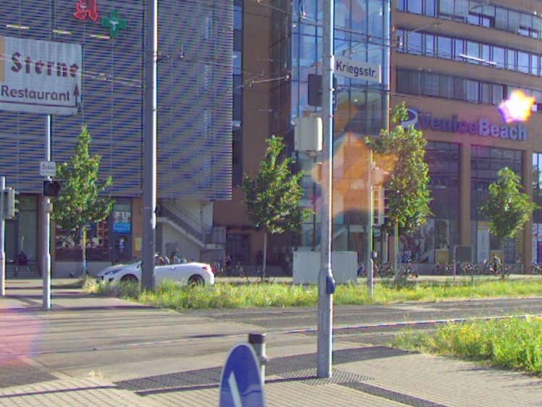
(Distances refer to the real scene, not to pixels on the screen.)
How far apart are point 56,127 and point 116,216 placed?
615 centimetres

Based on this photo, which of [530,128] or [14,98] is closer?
[14,98]

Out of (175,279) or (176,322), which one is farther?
(175,279)

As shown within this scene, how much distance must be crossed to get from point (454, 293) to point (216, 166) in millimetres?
22966

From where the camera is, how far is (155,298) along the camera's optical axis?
18656 mm

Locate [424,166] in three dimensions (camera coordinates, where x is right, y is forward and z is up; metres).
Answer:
(5.82, 28.00, 1.33)

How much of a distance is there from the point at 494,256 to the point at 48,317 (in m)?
48.8

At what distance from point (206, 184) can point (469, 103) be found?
27710 millimetres

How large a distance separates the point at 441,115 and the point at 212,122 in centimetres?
2295

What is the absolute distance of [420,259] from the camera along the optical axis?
58691 mm

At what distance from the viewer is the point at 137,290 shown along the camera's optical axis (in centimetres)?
2082

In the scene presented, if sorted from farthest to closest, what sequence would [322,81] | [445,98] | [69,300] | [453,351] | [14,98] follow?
[445,98]
[14,98]
[69,300]
[453,351]
[322,81]

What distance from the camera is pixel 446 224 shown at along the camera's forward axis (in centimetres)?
6005

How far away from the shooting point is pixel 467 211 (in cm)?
6124

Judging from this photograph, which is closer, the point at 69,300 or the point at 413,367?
the point at 413,367

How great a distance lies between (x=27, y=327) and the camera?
40.2ft

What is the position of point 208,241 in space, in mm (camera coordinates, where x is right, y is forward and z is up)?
(-4022, 45154, -2323)

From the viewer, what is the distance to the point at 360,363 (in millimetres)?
8856

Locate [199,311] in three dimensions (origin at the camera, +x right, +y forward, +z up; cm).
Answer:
(-167, 1627, -238)

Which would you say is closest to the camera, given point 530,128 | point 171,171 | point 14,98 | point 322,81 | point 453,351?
point 322,81

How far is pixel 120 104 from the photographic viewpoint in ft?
138

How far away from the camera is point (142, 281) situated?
22.4 metres

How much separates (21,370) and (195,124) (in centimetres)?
3877
